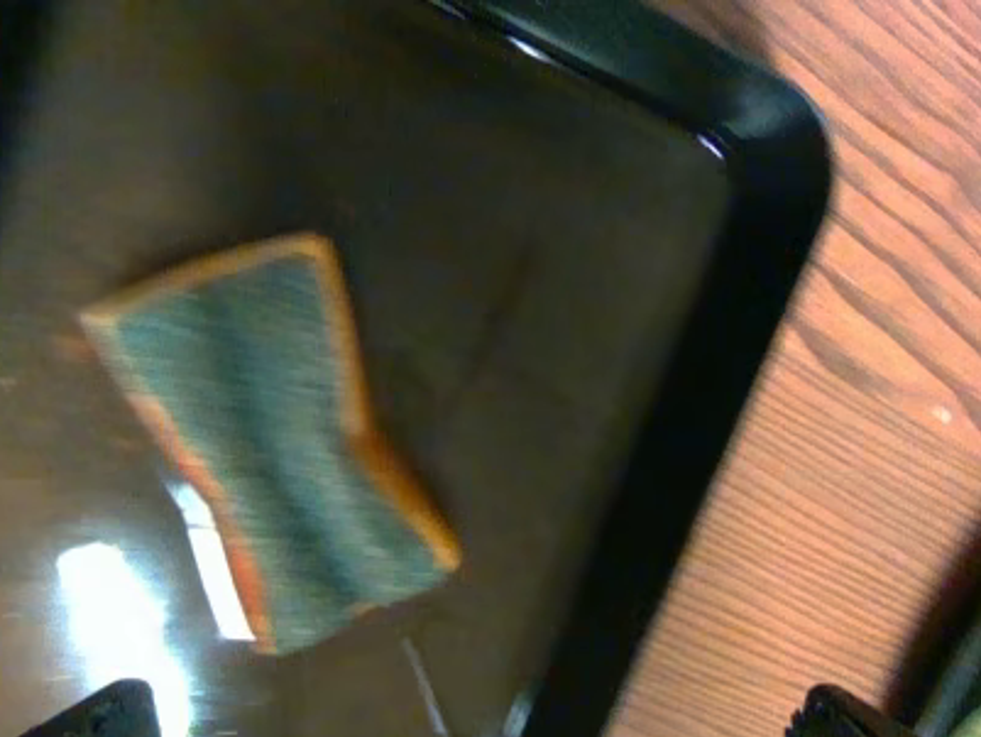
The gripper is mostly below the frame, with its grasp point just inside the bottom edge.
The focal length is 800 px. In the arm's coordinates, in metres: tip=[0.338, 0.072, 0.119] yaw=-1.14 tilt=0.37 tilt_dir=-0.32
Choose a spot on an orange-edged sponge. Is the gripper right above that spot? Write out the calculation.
Orange-edged sponge: at (277, 441)
Where the gripper would land: (365, 500)
Gap right in the image ≈ -0.020 m
Gap up in the image ≈ 0.017 m
Image right, in the arm's axes = (cos(yaw), sin(yaw)) = (cos(-1.14), sin(-1.14)) = (0.418, -0.909)
Image up, in the arm's axes = (-sin(yaw), cos(yaw)) = (0.909, 0.418)
Move = gap right · image right + gap up · image up = -0.020 · (0.418, -0.909) + 0.017 · (0.909, 0.418) = (0.007, 0.025) m
New position = tip + move = (0.338, 0.072) + (0.007, 0.025) = (0.345, 0.097) m
Length of the move = √(0.007² + 0.025²) = 0.026 m
Lined up (within 0.02 m)? 0.026 ≥ 0.02, so no
